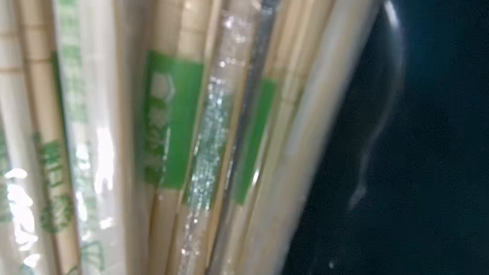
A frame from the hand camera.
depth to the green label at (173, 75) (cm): 6.2
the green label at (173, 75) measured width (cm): 1.0
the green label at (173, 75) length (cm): 2.6
